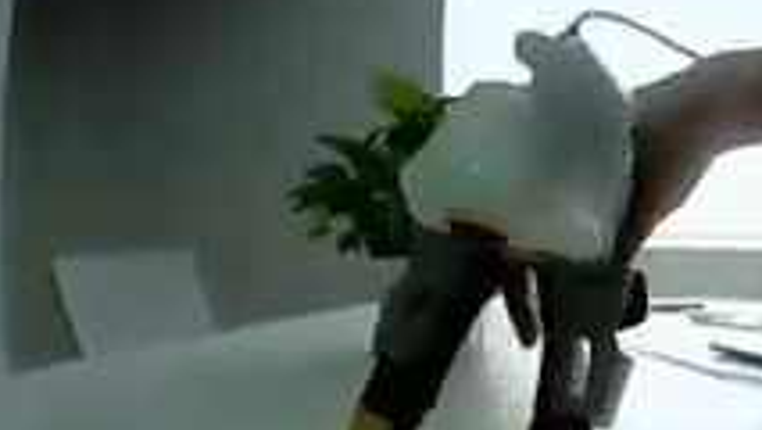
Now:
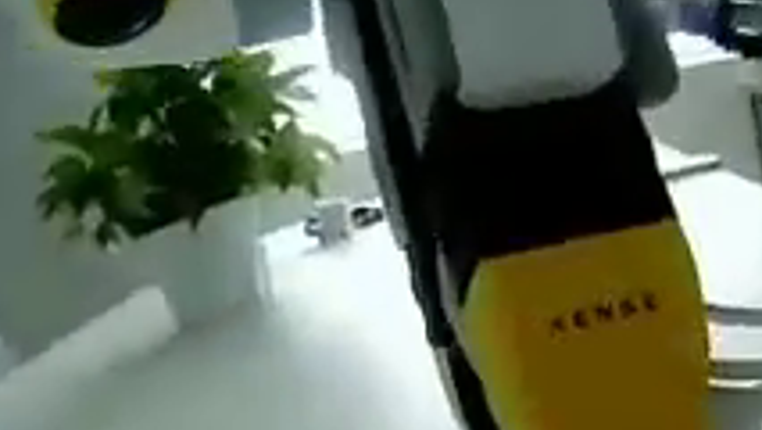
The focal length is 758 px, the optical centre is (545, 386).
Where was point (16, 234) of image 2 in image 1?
[259, 214]
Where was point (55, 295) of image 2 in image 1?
[274, 282]
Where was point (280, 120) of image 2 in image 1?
hidden
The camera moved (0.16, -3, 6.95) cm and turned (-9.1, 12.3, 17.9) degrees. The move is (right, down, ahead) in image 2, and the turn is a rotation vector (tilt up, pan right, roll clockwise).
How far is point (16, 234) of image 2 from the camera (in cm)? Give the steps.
Same point in image 1: (259, 214)
Lens distortion: too large to triangulate
Depth ≈ 214.3 cm
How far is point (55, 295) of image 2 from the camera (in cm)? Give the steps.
Same point in image 1: (274, 282)
Lens distortion: too large to triangulate
Depth ≈ 223.8 cm
